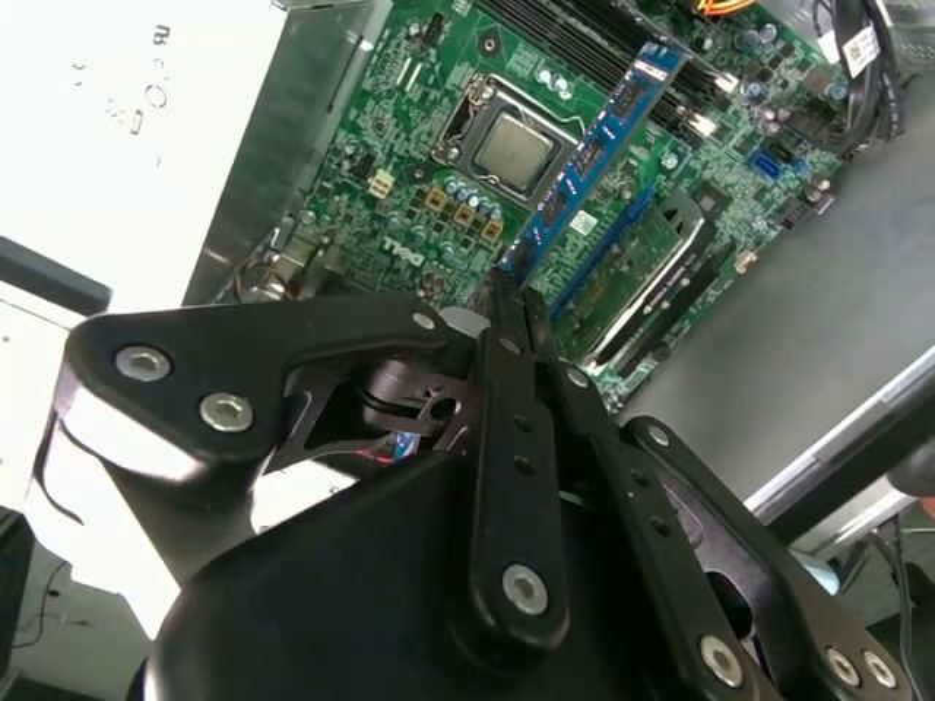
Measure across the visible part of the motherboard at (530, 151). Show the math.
True size ≈ 24.7 cm
Edge pixels: (356, 87), (770, 240)
Size in the image = √((770 − 356)² + (240 − 87)²) = 441 px
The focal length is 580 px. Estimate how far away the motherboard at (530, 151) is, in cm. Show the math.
Depth = focal length × true size / size in the image = 580 × 24.7 / 441 = 32.5 cm
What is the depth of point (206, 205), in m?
0.19
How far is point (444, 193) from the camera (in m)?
0.32
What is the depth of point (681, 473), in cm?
11.4
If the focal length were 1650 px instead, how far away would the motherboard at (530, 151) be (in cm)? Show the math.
Depth = focal length × true size / size in the image = 1650 × 24.7 / 441 = 92.4 cm
